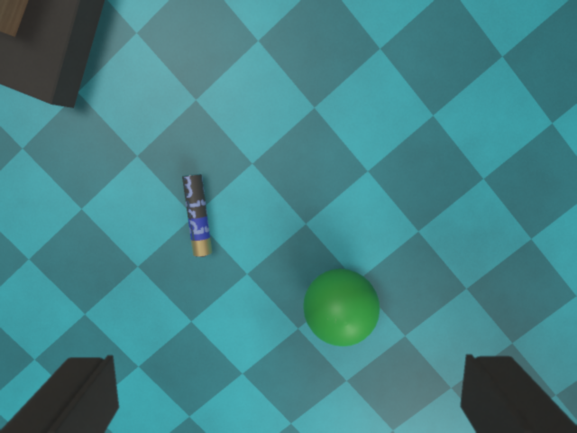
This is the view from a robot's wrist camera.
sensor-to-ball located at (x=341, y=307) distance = 19 cm
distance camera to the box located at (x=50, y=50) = 19 cm
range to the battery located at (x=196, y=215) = 21 cm
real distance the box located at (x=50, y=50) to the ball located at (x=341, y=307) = 18 cm
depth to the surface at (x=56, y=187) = 22 cm
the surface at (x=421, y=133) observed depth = 21 cm
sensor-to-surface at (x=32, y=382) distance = 24 cm
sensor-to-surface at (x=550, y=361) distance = 23 cm
